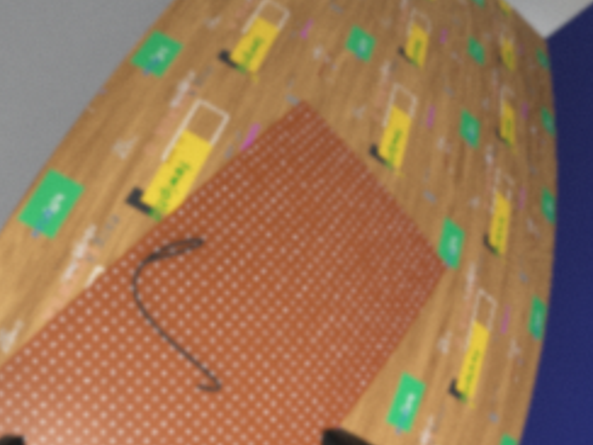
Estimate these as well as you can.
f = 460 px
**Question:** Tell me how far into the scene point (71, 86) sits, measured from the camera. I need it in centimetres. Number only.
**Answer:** 137.7

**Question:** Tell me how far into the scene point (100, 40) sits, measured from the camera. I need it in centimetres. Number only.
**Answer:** 148.5

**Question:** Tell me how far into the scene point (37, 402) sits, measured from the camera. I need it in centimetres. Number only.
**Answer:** 31.8

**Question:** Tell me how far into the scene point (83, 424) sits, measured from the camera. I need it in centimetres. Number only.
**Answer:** 33.1

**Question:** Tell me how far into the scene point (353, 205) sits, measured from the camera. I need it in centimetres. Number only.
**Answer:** 53.4

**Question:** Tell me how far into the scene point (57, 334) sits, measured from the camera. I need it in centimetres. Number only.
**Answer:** 34.5

